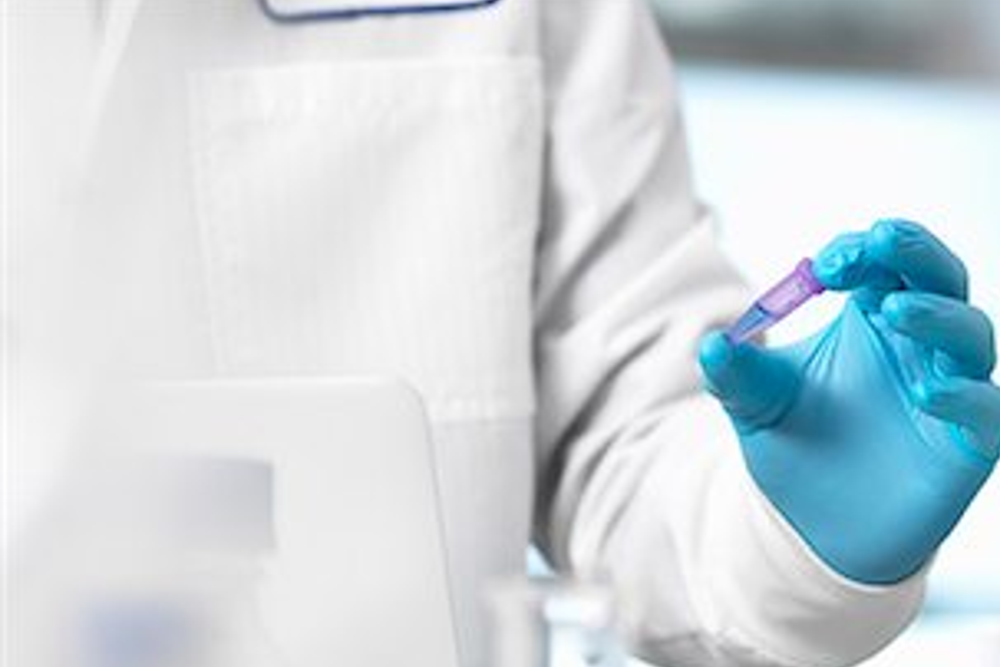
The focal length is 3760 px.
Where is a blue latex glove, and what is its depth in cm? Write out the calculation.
Location: (872, 407)
Edge pixels: (846, 576), (902, 222)
Size in the image = √((902 - 846)² + (576 - 222)²) = 358 px
True size ≈ 13.3 cm
Depth = focal length · true size / size in the image = 3760 · 13.3 / 358 = 139.7 cm
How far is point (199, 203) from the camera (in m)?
1.802
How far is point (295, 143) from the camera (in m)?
1.830
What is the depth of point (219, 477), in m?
0.938
